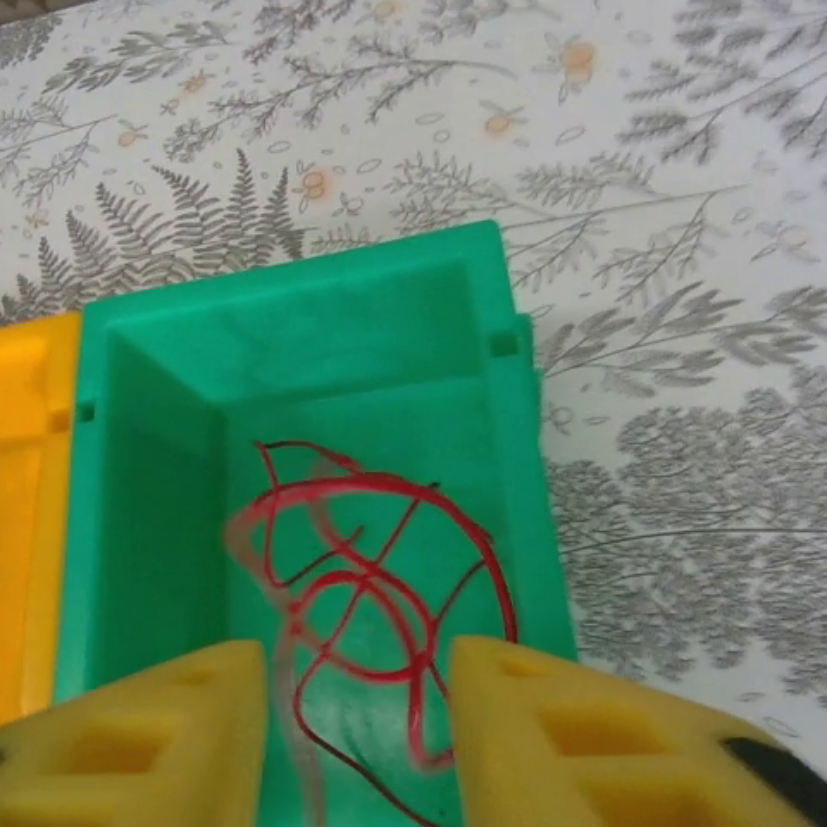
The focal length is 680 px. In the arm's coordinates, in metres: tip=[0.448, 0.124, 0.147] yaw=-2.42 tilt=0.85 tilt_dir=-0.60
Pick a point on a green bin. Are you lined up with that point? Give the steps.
Green bin: pixel (310, 381)
Where the gripper would land if it went straight down: (468, 673)
Gap right in the picture ≈ -0.043 m
Gap up in the picture ≈ 0.095 m
Picture right, in the arm's axes = (cos(yaw), sin(yaw)) = (cos(-2.42), sin(-2.42)) = (-0.751, -0.661)
Picture up, in the arm's axes = (-sin(yaw), cos(yaw)) = (0.661, -0.751)
Move = gap right × picture right + gap up × picture up = -0.043 × (-0.751, -0.661) + 0.095 × (0.661, -0.751) = (0.095, -0.043) m
Goal = tip + move = (0.448, 0.124) + (0.095, -0.043) = (0.543, 0.081) m
Length of the move = √(0.095² + (-0.043)²) = 0.104 m
Lined up (within 0.02 m)? 0.104 ≥ 0.02, so no
